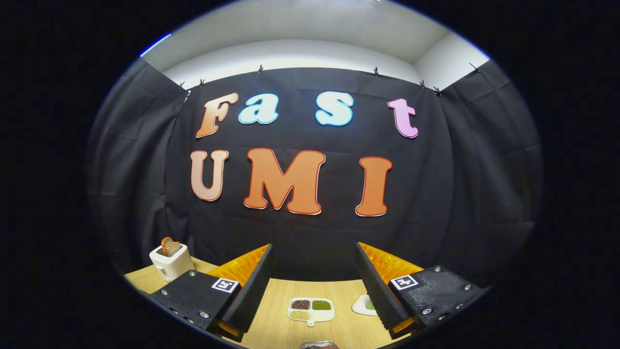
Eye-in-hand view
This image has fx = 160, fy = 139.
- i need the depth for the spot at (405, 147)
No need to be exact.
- 0.68 m.
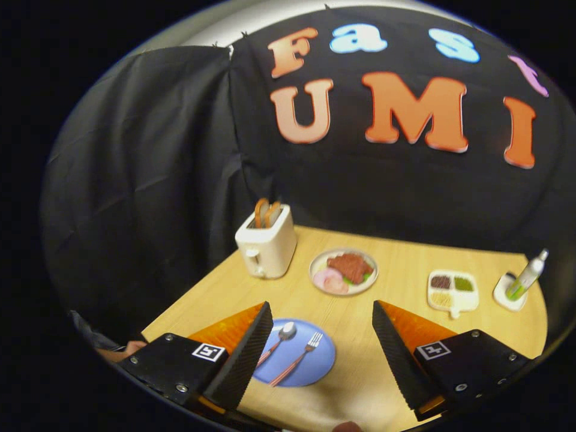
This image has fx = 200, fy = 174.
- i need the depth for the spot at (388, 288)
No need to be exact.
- 0.44 m.
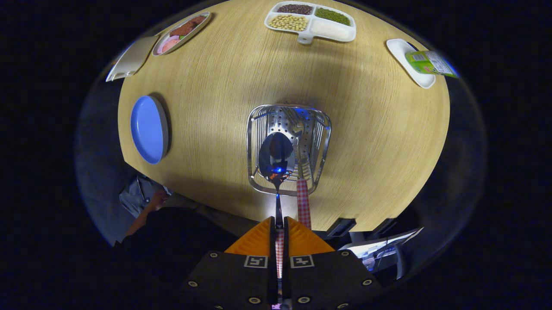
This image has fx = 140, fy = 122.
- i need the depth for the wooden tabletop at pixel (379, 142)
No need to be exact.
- 0.20 m.
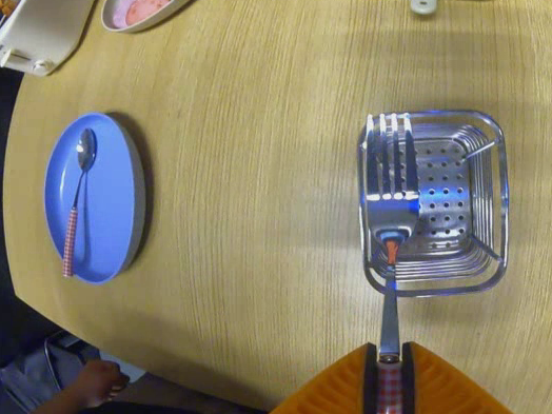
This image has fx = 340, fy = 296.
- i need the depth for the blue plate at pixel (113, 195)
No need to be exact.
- 0.37 m.
